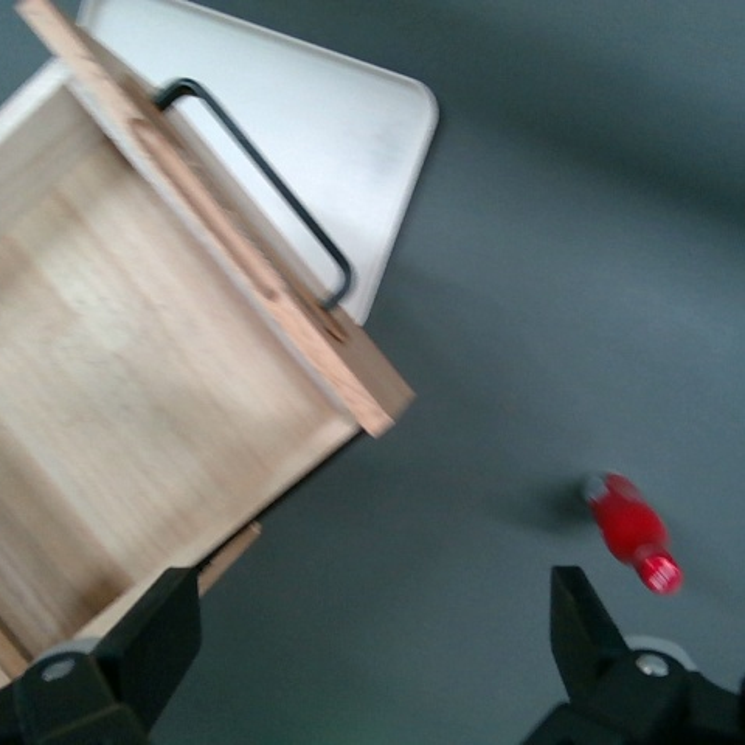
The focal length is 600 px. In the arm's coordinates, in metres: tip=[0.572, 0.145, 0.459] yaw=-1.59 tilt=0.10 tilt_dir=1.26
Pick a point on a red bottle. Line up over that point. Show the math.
Red bottle: at (635, 534)
Where the gripper would land: (442, 378)
Error right in the picture ≈ 0.158 m
Error up in the picture ≈ -0.112 m
Picture right, in the arm's axes = (cos(yaw), sin(yaw)) = (cos(-1.59), sin(-1.59)) = (-0.019, -1.000)
Picture up, in the arm's axes = (-sin(yaw), cos(yaw)) = (1.000, -0.019)
Move = error right * picture right + error up * picture up = 0.158 * (-0.019, -1.000) + (-0.112) * (1.000, -0.019) = (-0.115, -0.156) m
New position = tip + move = (0.572, 0.145) + (-0.115, -0.156) = (0.457, -0.011) m
Distance to move = sqrt((-0.115)^2 + (-0.156)^2) = 0.194 m
Lined up before the move (within 0.02 m)? 0.194 >= 0.02, so no
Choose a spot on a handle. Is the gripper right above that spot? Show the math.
Handle: at (183, 86)
Where the gripper would land: (442, 378)
Error right in the picture ≈ -0.139 m
Error up in the picture ≈ 0.205 m
Picture right, in the arm's axes = (cos(yaw), sin(yaw)) = (cos(-1.59), sin(-1.59)) = (-0.019, -1.000)
Picture up, in the arm's axes = (-sin(yaw), cos(yaw)) = (1.000, -0.019)
Move = error right * picture right + error up * picture up = -0.139 * (-0.019, -1.000) + 0.205 * (1.000, -0.019) = (0.208, 0.135) m
New position = tip + move = (0.572, 0.145) + (0.208, 0.135) = (0.780, 0.280) m
Distance to move = sqrt(0.208^2 + 0.135^2) = 0.248 m
Lined up (within 0.02 m)? 0.248 >= 0.02, so no
